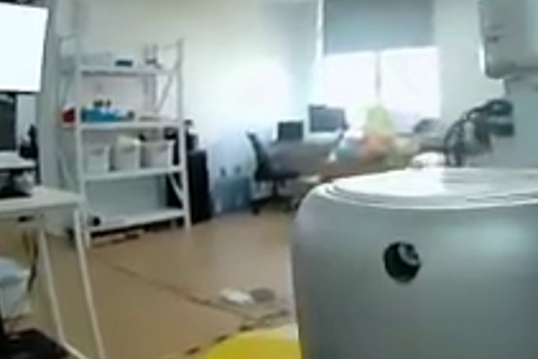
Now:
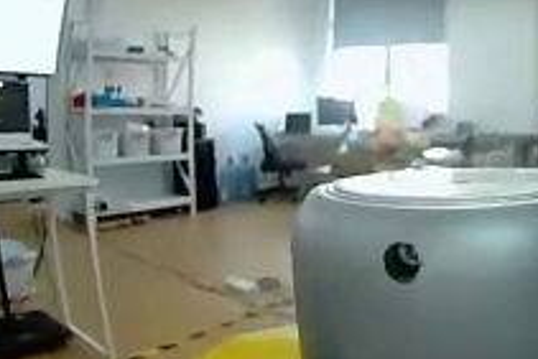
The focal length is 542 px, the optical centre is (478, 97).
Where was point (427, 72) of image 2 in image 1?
[417, 77]
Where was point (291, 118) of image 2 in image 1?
[283, 126]
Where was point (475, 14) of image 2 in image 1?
[463, 16]
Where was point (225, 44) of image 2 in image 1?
[213, 55]
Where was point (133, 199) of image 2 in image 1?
[126, 214]
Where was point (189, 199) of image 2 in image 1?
[183, 212]
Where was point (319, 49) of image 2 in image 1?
[309, 57]
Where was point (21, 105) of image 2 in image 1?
[8, 123]
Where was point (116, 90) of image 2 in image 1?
[105, 104]
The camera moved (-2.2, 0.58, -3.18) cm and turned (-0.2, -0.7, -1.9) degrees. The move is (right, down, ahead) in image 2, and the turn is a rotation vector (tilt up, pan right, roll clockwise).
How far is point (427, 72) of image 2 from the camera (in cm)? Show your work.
In image 1: (417, 77)
Lens distortion: small
Without the rotation = (417, 77) rotated by (0.2, 0.7, 1.9) degrees = (424, 73)
Disparity in x = 424 - 427 = -3 px, too small to triangulate
Estimated depth ≈ 526.7 cm
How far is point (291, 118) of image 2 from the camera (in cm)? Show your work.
In image 1: (283, 126)
Lens distortion: too large to triangulate
Estimated depth ≈ 547.7 cm
